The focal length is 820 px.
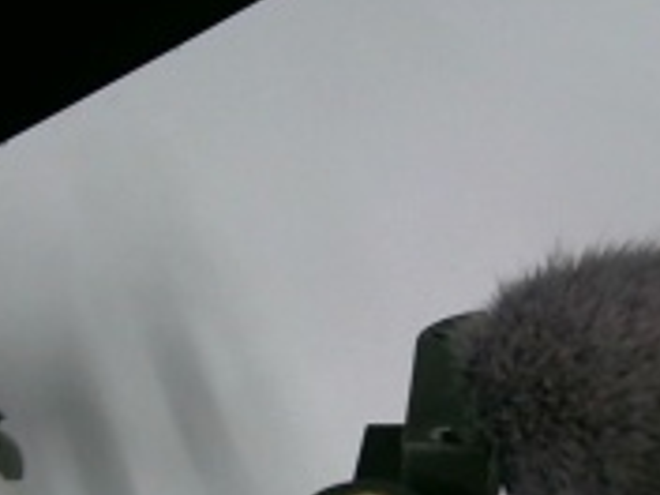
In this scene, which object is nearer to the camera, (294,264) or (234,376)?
(234,376)

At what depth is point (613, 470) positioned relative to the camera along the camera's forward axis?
0.229ft

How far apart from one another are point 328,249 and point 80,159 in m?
0.194

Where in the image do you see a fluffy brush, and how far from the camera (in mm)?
(635, 380), 72 mm

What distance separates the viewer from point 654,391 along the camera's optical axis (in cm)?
7.1

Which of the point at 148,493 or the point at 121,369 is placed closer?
the point at 148,493

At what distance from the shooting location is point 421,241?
40.3cm

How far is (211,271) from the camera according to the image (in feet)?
1.448

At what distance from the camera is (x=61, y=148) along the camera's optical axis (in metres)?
0.547

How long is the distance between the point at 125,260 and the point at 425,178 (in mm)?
170

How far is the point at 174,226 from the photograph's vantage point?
472mm

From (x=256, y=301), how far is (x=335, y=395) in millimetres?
74

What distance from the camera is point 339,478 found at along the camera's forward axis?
342 mm

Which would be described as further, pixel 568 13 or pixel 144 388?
pixel 568 13

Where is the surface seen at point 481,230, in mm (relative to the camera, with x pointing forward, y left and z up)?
(394, -74, 8)

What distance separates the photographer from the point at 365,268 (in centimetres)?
40.6

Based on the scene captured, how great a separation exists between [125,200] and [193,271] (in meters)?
0.080

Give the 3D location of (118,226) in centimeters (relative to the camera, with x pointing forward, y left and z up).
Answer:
(48.8, 11.7, 1.0)
